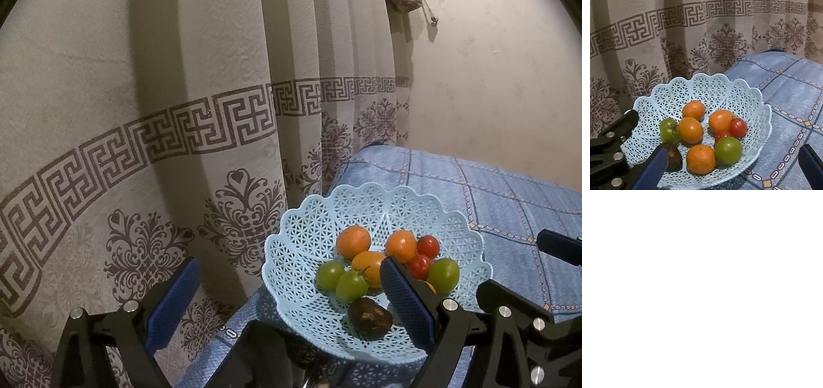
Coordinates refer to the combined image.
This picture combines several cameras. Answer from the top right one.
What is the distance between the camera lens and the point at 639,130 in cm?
24.3

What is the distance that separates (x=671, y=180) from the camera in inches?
6.82

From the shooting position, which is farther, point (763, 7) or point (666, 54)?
point (763, 7)

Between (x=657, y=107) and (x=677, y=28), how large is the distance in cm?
17.9

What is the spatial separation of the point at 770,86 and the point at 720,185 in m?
0.235

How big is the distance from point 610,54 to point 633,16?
10.7cm

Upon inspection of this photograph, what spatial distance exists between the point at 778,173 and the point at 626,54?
298mm

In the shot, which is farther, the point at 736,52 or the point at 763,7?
the point at 763,7

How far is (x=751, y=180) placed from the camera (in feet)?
0.591

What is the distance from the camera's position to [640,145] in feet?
0.738

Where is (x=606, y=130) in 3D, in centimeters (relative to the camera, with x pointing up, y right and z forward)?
(-2.7, -8.4, 11.5)

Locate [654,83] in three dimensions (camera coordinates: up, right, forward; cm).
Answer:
(2.2, -9.9, 29.8)

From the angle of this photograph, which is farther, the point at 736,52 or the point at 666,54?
the point at 736,52

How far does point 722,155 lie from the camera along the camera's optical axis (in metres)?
0.180

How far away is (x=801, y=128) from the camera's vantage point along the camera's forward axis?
230mm

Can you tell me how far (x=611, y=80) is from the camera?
0.317 metres

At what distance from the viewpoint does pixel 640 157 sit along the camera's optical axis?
201 mm
